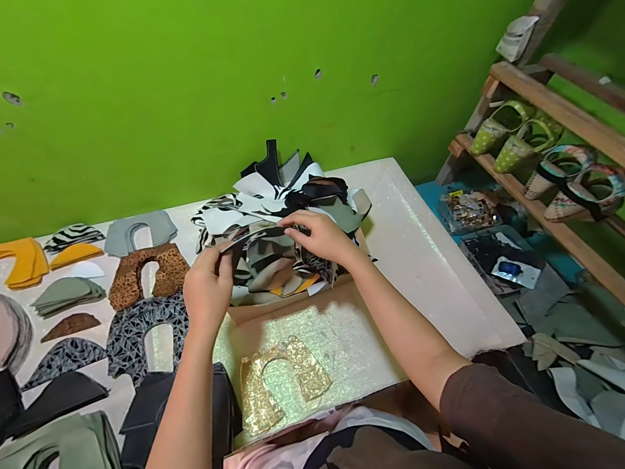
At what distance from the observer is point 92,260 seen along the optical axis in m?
0.651

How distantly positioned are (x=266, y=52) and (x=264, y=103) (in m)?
0.102

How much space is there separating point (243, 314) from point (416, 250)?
44.9 cm

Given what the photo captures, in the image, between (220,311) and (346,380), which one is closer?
(220,311)

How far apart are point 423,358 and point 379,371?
217mm

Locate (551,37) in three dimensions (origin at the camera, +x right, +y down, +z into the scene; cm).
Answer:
(67.1, -55.3, 74.7)

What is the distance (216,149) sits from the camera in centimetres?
65.9

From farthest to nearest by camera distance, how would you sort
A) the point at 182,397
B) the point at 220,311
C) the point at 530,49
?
the point at 530,49
the point at 220,311
the point at 182,397

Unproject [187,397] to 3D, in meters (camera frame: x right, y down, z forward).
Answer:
(-0.144, 0.188, 0.306)

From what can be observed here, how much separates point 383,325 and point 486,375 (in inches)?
5.36

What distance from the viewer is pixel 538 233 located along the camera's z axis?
0.875 meters

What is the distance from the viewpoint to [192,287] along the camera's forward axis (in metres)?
0.349

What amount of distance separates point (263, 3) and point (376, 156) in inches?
20.83

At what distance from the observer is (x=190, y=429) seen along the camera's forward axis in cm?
29.6

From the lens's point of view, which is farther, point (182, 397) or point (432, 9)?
point (432, 9)

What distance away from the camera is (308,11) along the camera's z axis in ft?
1.648

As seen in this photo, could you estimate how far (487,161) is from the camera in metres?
0.721

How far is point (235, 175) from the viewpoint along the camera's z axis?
73.6 centimetres

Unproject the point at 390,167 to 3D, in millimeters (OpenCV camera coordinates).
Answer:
(247, -214, 843)

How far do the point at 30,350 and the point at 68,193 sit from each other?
0.348 meters

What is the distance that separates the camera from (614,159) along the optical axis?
0.499m

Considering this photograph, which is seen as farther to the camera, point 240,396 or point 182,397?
point 240,396

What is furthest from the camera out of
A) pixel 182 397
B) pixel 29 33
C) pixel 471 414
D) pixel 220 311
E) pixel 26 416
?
pixel 26 416
